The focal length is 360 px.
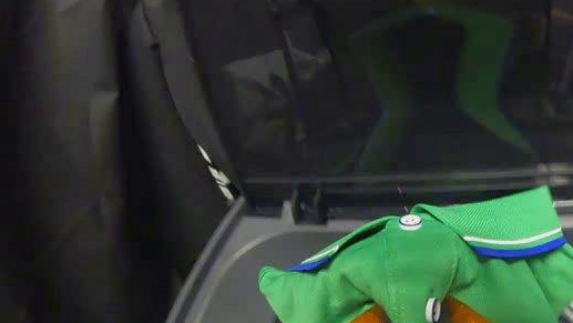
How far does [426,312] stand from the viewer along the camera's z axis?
115 millimetres

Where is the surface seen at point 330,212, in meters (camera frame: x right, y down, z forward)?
(0.042, 0.058, 0.350)

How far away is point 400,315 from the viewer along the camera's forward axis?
11.7 centimetres

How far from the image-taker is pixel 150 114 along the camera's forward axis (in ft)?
2.14

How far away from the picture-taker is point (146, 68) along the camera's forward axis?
24.65 inches

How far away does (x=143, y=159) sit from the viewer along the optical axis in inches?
25.62

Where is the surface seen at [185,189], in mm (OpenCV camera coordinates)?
(-216, 65, 724)

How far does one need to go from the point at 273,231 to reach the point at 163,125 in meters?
0.42

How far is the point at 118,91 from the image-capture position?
59.1cm

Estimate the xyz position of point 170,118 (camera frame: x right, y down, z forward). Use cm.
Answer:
(-24.0, -9.2, 68.4)

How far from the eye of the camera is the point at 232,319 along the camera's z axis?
314 millimetres

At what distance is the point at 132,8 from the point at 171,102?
233 millimetres

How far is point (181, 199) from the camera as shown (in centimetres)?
71.8

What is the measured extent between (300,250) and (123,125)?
44.6 cm

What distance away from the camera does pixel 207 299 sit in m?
0.32
